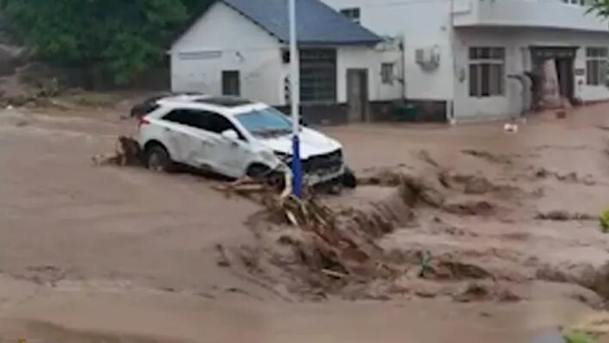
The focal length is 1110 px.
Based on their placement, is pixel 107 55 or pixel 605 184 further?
pixel 107 55

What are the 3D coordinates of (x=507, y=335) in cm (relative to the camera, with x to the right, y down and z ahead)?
(191, 155, 1051)

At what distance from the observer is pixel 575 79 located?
32.5m

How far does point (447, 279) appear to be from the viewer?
14216 millimetres

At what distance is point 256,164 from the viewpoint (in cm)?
1844

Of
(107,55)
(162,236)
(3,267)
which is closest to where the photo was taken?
(3,267)

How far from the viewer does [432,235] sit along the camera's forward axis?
686 inches

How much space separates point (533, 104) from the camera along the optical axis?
30814mm

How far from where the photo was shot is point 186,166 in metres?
19.6

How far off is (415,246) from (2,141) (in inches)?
484

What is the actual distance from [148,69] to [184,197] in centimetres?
2083

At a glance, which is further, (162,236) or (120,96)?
(120,96)

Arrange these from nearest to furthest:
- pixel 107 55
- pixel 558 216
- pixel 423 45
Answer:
1. pixel 558 216
2. pixel 423 45
3. pixel 107 55

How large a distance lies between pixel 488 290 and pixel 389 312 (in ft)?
5.78

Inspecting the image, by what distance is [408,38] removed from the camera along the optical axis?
2935cm

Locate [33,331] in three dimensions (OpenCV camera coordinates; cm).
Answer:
(-221, 130, 920)

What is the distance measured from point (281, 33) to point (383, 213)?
11.7 meters

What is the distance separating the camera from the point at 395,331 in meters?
10.6

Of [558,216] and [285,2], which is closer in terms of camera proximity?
[558,216]

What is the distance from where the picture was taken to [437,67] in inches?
1127

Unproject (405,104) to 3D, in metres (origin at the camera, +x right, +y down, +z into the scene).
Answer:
(2.68, -1.79, 29.53)

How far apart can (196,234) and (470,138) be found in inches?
489

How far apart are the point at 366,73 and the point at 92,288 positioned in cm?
1919
